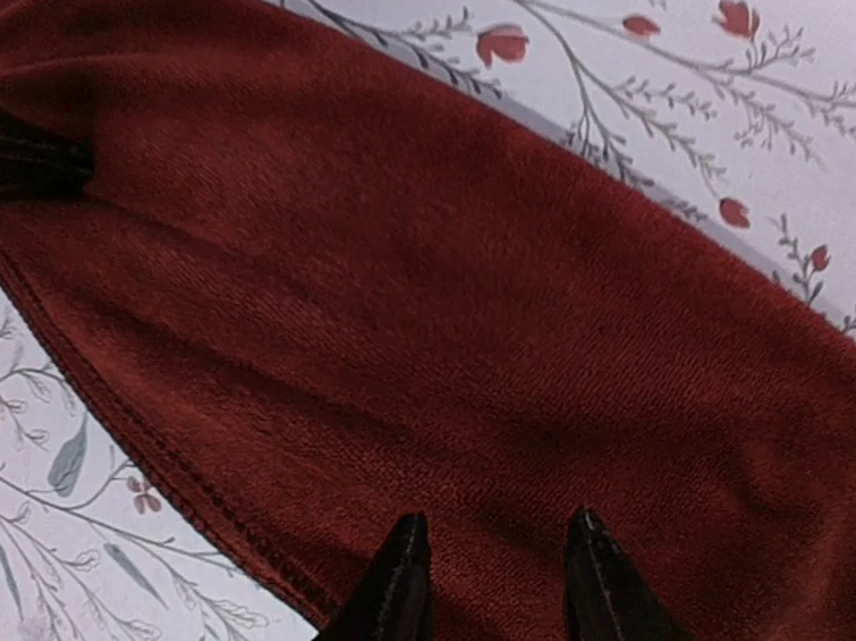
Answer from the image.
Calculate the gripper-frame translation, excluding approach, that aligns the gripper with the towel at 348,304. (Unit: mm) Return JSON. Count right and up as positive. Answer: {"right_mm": -36, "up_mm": 22}
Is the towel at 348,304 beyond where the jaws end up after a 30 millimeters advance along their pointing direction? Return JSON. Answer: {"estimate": true}
